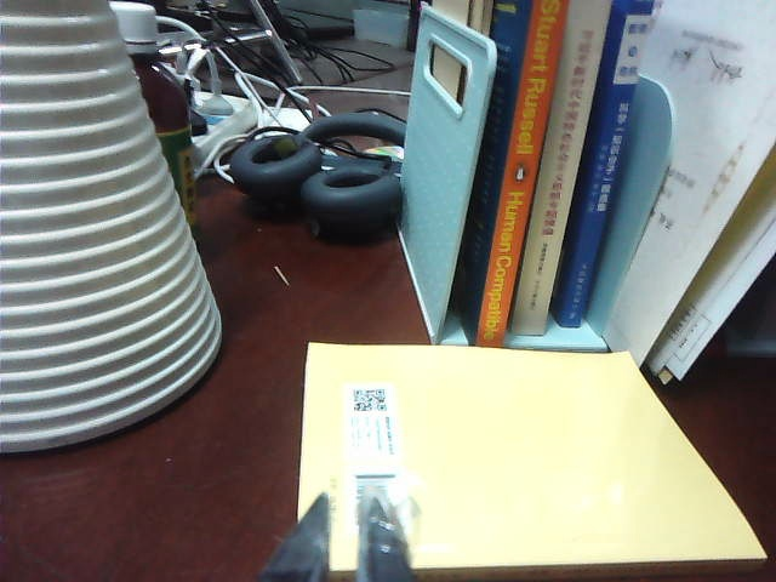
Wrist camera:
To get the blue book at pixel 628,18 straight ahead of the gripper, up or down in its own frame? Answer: It's up in the gripper's frame.
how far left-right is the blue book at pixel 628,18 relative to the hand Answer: Best guess: 11.8 centimeters right.
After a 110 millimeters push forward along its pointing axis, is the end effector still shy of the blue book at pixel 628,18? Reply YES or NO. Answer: YES
